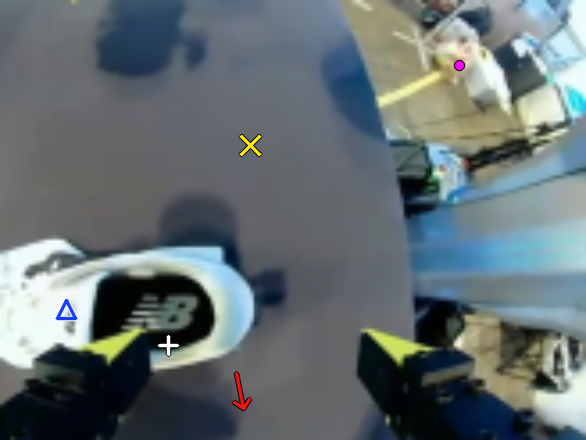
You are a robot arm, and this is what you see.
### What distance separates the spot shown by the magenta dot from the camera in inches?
59.1 in

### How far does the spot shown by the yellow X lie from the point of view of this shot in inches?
11.3 in

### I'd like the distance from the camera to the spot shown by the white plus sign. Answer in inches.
6.9 in

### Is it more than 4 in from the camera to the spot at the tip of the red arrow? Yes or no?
yes

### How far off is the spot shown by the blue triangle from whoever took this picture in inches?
5.5 in

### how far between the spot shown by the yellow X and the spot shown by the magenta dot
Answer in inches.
76.0 in

